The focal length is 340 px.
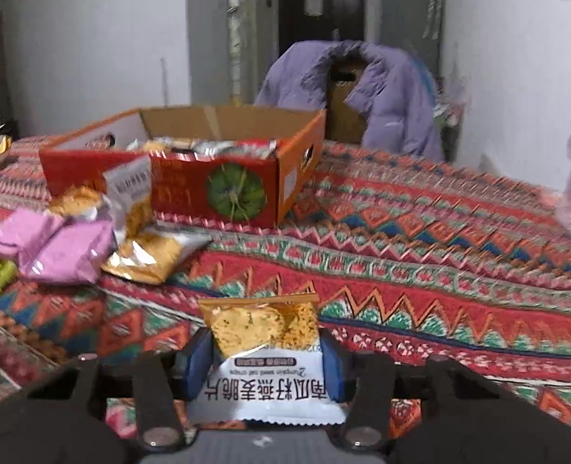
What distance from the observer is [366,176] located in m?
0.440

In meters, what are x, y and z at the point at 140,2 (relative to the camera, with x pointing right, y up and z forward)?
(-1.190, 2.003, 2.275)

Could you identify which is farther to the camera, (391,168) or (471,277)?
(391,168)

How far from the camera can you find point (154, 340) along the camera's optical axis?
200 millimetres

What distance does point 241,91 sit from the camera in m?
3.649

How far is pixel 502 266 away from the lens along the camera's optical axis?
0.901ft

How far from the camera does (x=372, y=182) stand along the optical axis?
16.59 inches

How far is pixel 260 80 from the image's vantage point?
4.121 meters

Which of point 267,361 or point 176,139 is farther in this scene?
point 176,139

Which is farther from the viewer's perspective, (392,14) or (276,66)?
(392,14)

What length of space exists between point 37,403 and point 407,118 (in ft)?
3.682

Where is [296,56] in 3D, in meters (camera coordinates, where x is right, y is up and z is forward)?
(0.046, 0.615, 1.094)

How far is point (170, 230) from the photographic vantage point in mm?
313

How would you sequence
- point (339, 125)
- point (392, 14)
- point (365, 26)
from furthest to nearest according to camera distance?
point (365, 26) → point (392, 14) → point (339, 125)

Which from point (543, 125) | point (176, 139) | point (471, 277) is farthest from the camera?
point (543, 125)

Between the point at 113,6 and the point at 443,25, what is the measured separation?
280.9 centimetres

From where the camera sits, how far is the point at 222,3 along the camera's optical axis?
2.777m

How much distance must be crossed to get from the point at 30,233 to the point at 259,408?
28.7cm

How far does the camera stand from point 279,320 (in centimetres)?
12.5

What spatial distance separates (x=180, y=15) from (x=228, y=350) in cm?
294.9

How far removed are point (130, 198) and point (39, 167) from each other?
415 millimetres

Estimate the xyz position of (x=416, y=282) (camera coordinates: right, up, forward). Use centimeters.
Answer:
(10.3, -3.8, 25.4)

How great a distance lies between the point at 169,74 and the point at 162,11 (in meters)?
0.577
